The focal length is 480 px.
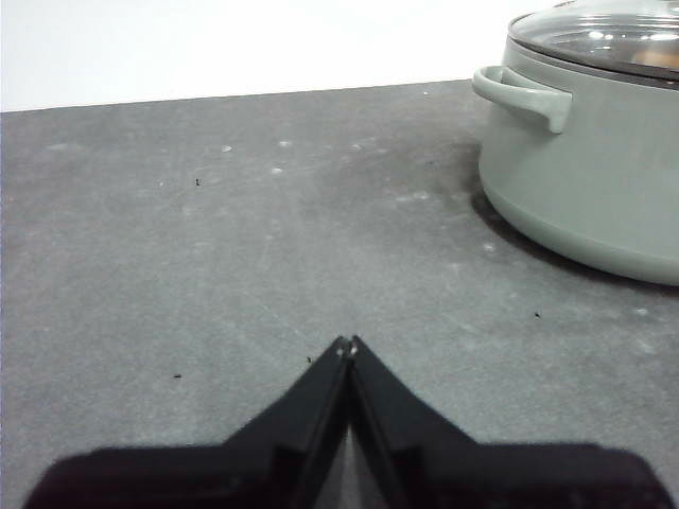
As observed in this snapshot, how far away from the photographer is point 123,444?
23.1cm

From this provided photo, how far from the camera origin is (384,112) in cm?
62.5

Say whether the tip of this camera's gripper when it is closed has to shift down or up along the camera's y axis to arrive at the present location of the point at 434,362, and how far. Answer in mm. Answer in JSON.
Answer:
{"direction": "down", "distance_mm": 34}

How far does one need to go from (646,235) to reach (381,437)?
0.271 meters

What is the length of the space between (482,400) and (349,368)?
16.4cm

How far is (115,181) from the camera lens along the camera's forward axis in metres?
0.460

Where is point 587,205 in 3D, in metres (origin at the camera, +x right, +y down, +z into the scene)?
(0.148, -0.031, 0.300)

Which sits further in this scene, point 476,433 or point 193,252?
point 193,252

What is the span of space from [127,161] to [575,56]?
1.377 feet

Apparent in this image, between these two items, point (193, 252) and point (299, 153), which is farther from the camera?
point (299, 153)

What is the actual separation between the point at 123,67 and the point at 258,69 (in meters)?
0.177

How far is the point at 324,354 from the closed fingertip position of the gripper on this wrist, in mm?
17

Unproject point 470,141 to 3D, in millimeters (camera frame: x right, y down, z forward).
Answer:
(138, -127, 539)

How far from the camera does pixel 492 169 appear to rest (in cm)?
36.8

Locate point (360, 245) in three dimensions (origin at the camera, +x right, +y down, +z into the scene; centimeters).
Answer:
(1.0, -0.7, 36.9)

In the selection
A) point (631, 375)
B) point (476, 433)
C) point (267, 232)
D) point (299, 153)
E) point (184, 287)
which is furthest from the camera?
point (299, 153)

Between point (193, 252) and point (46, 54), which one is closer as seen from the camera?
point (193, 252)

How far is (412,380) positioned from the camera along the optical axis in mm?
262

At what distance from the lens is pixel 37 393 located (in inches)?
10.06

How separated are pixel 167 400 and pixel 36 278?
0.525 ft

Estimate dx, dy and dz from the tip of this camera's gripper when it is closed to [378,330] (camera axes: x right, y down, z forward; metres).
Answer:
(0.019, 0.019, 0.161)

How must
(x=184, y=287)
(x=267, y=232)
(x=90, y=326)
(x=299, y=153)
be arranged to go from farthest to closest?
(x=299, y=153)
(x=267, y=232)
(x=184, y=287)
(x=90, y=326)

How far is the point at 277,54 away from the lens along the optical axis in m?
0.685

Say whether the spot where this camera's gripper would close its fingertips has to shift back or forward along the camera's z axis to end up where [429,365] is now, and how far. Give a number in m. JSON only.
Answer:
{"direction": "forward", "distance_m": 0.138}

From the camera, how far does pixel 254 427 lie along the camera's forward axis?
0.084 m

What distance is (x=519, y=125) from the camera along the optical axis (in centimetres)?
32.0

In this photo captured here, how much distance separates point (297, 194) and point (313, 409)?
0.362 meters
